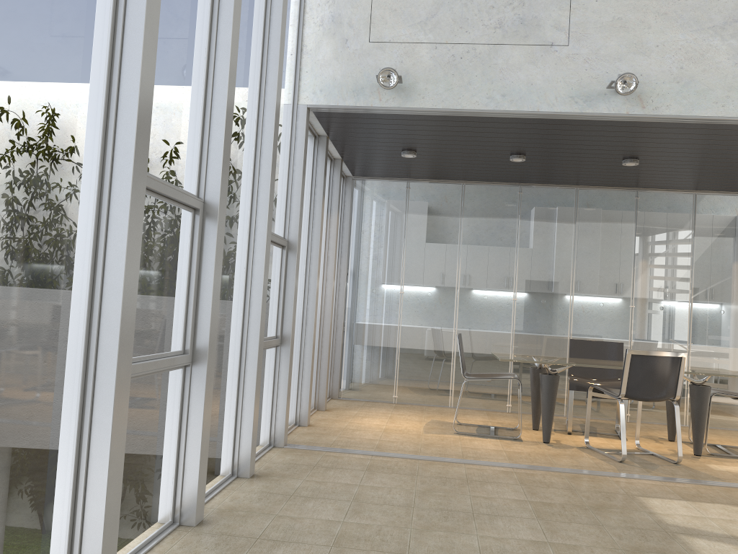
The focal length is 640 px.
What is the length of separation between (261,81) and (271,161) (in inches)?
21.1

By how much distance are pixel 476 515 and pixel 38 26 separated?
3.12m

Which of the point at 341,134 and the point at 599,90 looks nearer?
the point at 599,90

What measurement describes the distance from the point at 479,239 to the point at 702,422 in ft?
10.1

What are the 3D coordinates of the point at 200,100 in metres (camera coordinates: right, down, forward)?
(-0.84, -0.88, 3.19)

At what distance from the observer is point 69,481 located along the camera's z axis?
2219 millimetres

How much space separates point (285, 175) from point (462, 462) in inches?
101

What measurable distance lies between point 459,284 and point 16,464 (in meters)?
6.12

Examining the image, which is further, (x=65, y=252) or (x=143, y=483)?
(x=143, y=483)

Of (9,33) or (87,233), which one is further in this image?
(87,233)

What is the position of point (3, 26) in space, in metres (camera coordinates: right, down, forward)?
(-1.01, -0.69, 1.76)

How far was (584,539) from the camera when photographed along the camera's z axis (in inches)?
130

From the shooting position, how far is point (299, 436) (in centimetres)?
543

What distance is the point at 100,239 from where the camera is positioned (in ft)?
7.52

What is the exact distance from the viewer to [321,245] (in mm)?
6015

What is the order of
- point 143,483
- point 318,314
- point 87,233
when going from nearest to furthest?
point 87,233
point 143,483
point 318,314

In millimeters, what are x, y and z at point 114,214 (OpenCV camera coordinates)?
(-915, -224, 2301)

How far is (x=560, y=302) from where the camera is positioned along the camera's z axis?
24.6ft

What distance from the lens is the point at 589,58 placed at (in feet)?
16.0

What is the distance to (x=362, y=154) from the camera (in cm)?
659

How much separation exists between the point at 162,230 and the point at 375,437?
3.31 meters

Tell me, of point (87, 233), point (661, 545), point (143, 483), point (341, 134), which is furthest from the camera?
point (341, 134)

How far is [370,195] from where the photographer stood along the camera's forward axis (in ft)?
25.6
